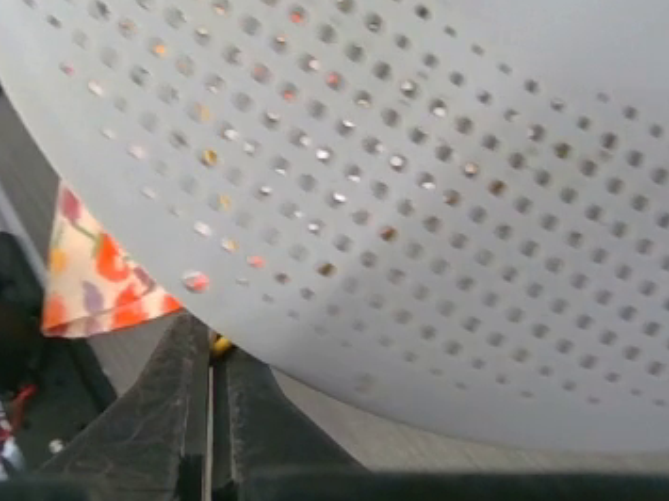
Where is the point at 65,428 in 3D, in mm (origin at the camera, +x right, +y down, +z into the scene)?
(-167, 110, 487)

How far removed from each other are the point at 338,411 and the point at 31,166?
34.0cm

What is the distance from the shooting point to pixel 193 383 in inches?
4.30

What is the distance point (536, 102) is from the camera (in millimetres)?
95

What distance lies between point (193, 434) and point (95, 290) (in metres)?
0.436

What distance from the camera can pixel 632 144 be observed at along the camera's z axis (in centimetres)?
9.7

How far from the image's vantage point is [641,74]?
3.72 inches

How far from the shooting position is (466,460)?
1.180ft

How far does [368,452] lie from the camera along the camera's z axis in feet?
1.261

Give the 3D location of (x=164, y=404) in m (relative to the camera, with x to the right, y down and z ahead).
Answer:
(-0.021, 0.019, 0.100)

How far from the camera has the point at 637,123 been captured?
0.316 feet

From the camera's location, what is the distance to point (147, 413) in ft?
0.317

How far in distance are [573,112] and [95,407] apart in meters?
0.433

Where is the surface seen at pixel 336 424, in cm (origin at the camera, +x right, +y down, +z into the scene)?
(0.0, 8.4, 39.7)

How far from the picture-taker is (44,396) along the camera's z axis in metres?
0.504

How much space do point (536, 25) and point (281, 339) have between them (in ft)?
0.162
